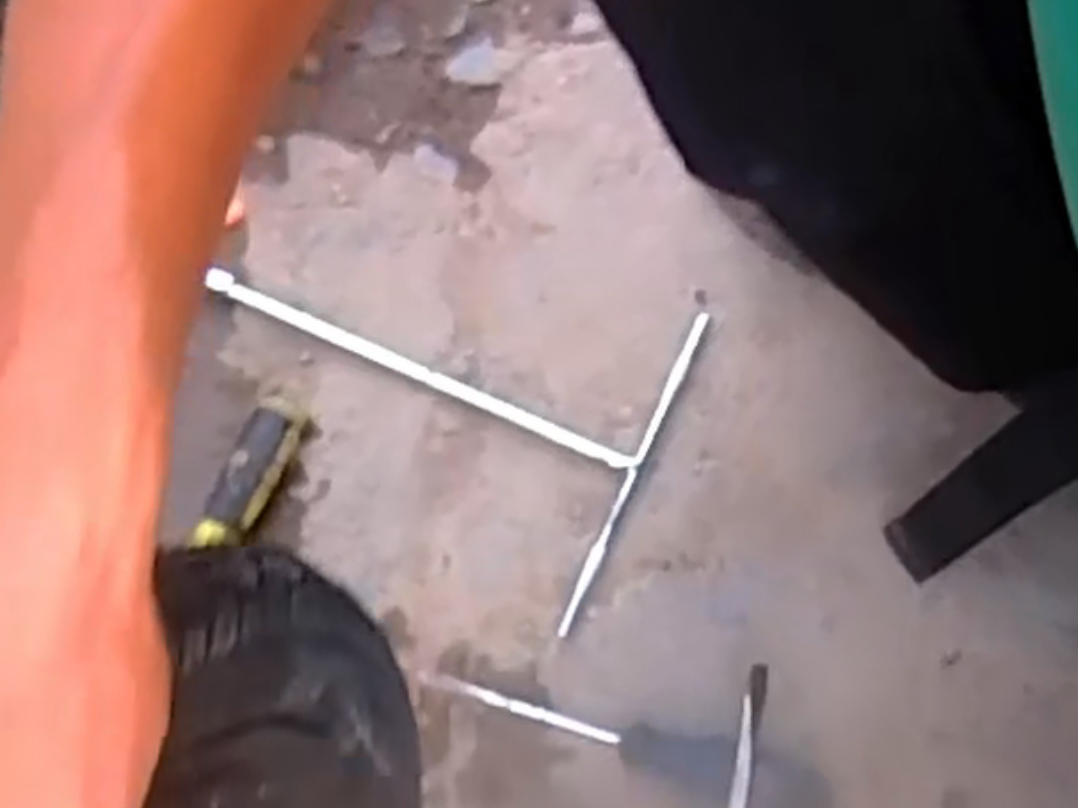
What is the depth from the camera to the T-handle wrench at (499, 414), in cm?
66.6
